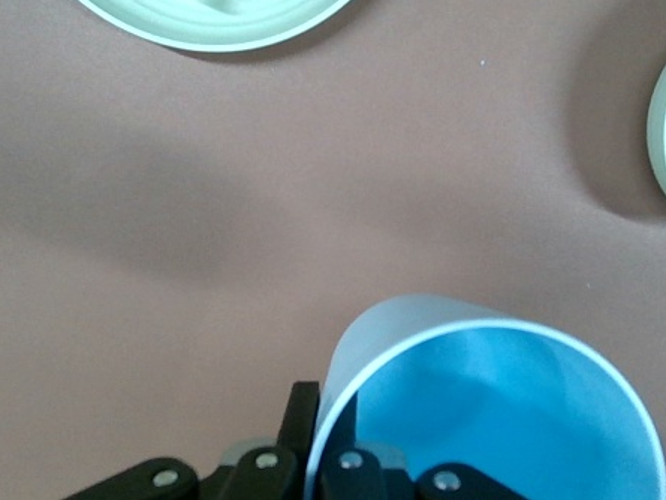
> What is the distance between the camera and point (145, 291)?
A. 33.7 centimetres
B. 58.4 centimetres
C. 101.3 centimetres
A. 33.7 centimetres
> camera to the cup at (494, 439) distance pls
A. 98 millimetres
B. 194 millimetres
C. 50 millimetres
B. 194 millimetres
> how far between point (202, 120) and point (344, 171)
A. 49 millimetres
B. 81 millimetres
B. 81 millimetres
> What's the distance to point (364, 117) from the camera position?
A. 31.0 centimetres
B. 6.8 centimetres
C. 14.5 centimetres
A. 31.0 centimetres
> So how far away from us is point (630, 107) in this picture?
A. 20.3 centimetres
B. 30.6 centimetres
B. 30.6 centimetres
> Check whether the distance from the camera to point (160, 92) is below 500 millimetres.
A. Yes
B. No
A. Yes
